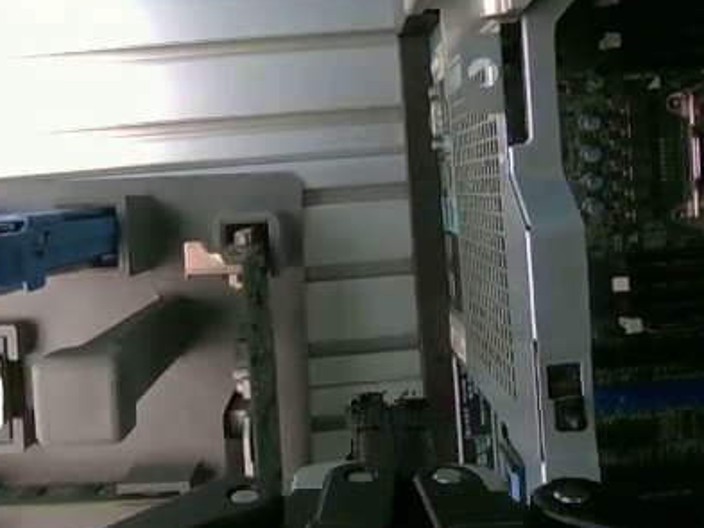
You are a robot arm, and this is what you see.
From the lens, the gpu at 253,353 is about 0.290 metres away.
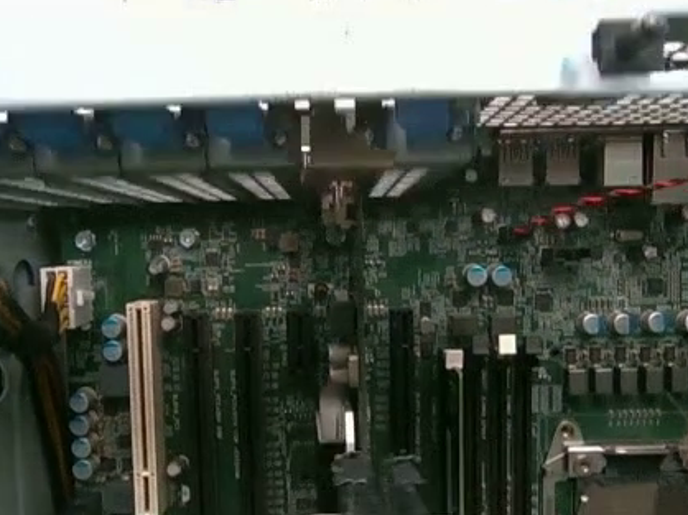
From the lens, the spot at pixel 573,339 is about 0.262 metres away.
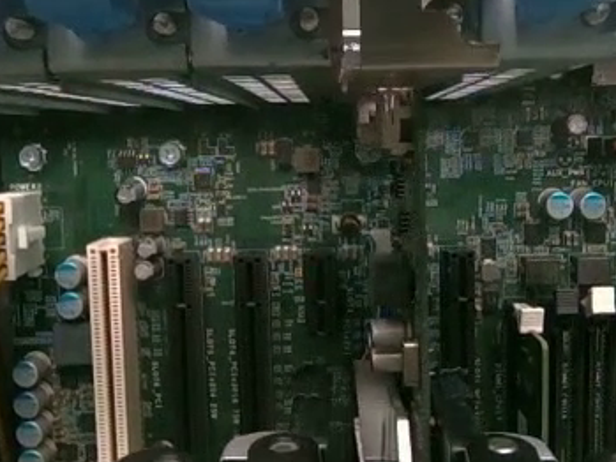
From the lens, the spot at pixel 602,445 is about 0.211 metres away.
